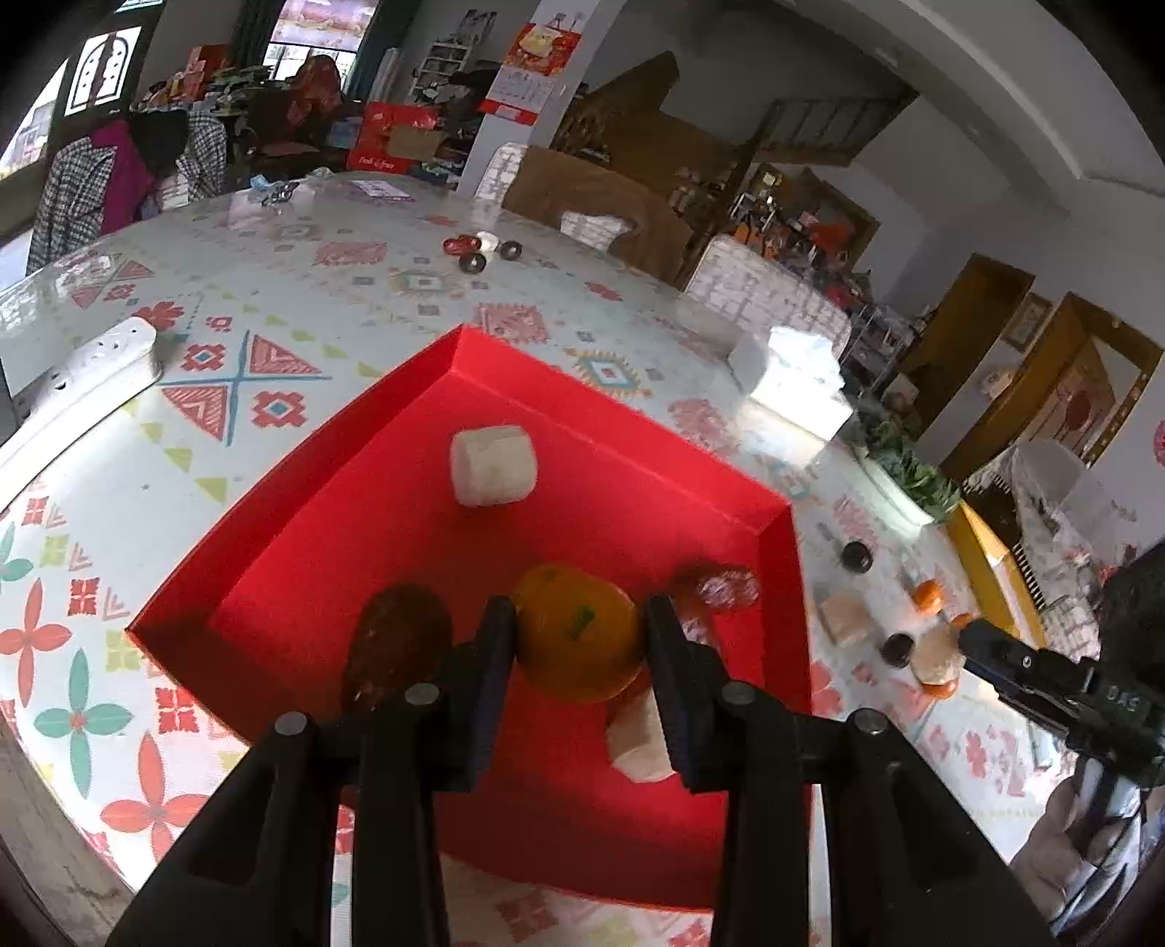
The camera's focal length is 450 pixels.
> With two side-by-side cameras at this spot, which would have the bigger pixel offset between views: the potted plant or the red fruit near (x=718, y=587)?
the red fruit
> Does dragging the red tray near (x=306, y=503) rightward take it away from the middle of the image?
no
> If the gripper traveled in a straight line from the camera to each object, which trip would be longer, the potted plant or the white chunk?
the potted plant
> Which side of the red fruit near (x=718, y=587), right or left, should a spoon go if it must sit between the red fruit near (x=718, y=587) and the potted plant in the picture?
right
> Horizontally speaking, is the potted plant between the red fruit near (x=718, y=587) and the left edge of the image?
no
